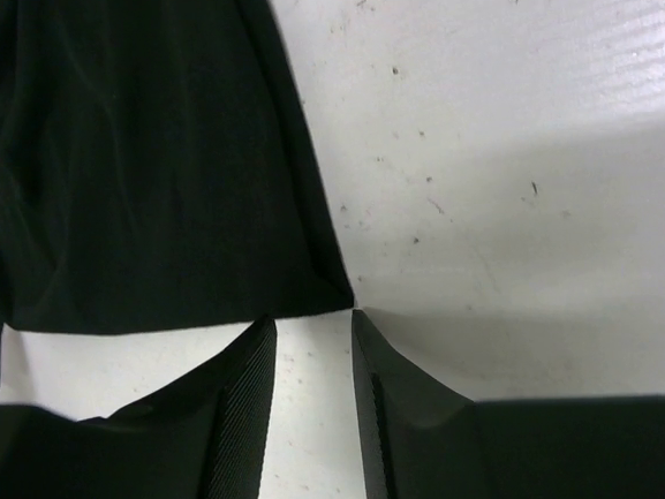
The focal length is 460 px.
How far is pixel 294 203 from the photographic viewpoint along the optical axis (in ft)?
0.509

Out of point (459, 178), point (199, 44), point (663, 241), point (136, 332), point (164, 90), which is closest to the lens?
point (663, 241)

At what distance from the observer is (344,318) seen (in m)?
0.155

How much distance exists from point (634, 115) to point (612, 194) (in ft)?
0.053

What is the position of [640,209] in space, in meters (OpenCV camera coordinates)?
(0.065, -0.009, 0.096)

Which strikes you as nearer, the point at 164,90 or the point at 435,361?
the point at 435,361

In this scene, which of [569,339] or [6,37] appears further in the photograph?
[6,37]

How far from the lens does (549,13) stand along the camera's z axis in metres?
0.099

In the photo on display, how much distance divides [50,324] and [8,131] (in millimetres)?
135

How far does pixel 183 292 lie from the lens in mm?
208

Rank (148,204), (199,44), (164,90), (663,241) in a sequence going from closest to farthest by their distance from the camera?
1. (663,241)
2. (199,44)
3. (164,90)
4. (148,204)

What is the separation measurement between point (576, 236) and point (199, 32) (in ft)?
0.465

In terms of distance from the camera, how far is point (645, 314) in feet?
0.324

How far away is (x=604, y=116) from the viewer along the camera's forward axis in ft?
0.317

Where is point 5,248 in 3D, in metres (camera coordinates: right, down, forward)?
(-0.274, -0.001, 0.373)

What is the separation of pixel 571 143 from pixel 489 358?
0.059m

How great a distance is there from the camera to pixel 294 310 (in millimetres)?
165

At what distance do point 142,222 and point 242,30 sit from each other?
11.0 centimetres

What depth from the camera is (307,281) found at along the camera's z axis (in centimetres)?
15.8

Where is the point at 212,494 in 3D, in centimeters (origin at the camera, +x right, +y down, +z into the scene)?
(-1.8, 3.7, 6.7)

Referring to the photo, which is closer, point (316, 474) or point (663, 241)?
point (663, 241)

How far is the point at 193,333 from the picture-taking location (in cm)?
21.9

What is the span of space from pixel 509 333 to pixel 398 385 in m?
0.048
